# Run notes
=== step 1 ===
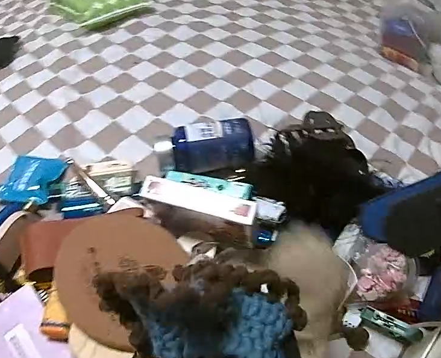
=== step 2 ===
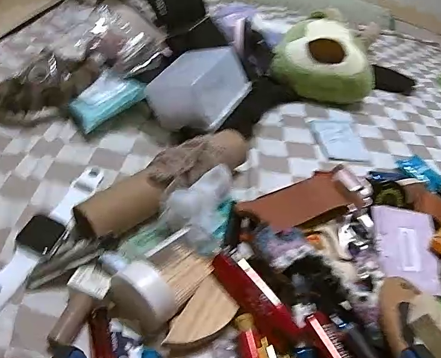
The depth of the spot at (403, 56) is 0.911 metres.
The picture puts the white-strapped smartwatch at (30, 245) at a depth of 0.272 metres.
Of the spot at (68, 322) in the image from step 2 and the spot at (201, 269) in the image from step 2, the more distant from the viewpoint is the spot at (201, 269) in the image from step 2.
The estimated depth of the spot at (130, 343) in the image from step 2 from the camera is 0.225 metres.
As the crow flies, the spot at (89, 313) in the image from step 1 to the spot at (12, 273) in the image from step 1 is 0.111 metres.
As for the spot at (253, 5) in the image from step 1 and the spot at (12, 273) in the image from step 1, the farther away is the spot at (253, 5) in the image from step 1.
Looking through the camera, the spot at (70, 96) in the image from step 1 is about 0.446 metres away.
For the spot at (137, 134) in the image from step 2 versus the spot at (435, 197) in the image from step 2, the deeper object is the spot at (137, 134) in the image from step 2.
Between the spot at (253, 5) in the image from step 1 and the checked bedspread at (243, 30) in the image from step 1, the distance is 0.128 metres.
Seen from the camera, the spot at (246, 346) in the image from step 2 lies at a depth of 0.215 metres.
